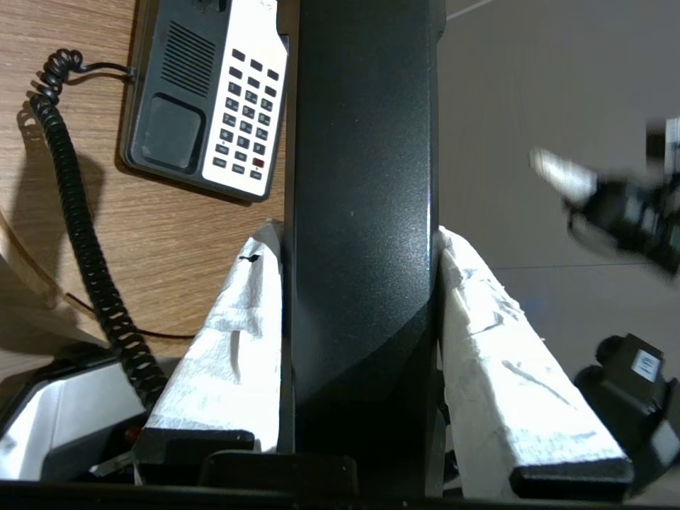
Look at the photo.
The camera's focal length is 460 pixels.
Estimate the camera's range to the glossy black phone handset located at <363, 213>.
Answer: About 9.4 cm
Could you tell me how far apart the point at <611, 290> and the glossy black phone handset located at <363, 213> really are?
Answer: About 78.8 cm
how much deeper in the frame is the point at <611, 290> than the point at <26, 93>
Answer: About 42.1 cm
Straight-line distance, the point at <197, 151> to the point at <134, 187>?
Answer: About 6.7 cm
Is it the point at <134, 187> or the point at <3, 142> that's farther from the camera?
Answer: The point at <134, 187>
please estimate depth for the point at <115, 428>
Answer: About 70.0 cm
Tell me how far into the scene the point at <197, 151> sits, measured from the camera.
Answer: About 41.2 cm
